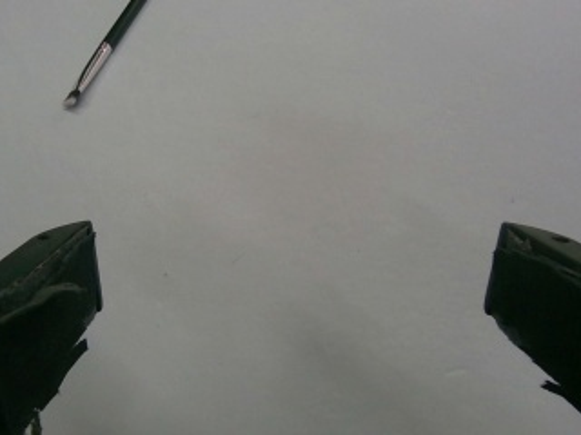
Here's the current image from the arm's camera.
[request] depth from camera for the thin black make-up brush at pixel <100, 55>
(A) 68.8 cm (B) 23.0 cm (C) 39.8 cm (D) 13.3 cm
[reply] B
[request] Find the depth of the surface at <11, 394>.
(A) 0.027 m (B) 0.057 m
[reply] B
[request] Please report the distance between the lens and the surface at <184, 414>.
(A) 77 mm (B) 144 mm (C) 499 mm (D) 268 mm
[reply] B
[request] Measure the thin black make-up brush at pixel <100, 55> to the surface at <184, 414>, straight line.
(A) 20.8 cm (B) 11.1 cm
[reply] A
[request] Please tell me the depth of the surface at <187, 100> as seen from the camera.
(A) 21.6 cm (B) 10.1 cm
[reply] A
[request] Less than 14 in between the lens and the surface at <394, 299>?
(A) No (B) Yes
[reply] B
